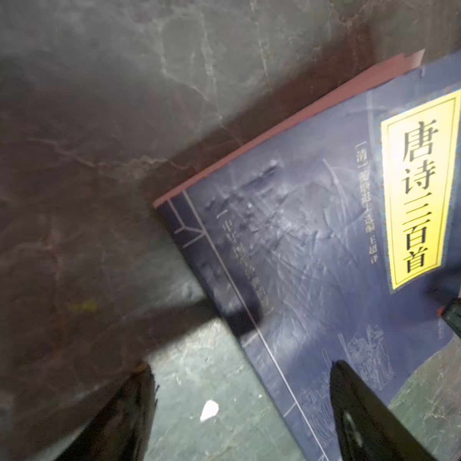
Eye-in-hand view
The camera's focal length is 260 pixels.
**Question:** If this photo were rotated a quarter turn anticlockwise, which part would the book end up in, top or bottom?
**Answer:** Top.

**Question:** If someone blew on the book from the side facing the middle of the photo, which way would it drift in the image, right or left?
**Answer:** Right.

